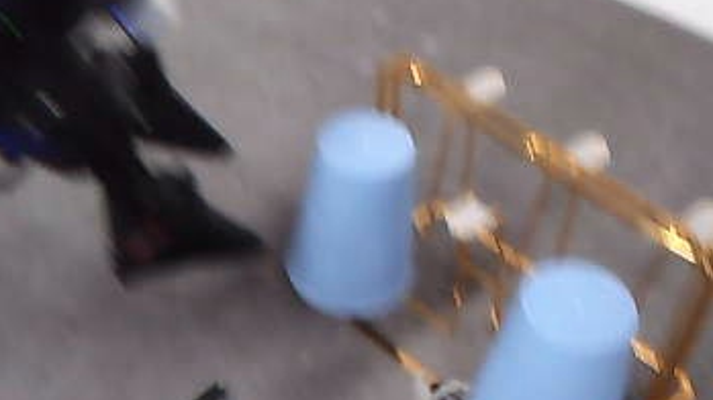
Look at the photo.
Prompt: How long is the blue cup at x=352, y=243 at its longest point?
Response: ~5.1 inches

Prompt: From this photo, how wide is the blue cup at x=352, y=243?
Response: ~2.6 inches

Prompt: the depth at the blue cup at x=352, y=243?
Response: ~21.0 inches

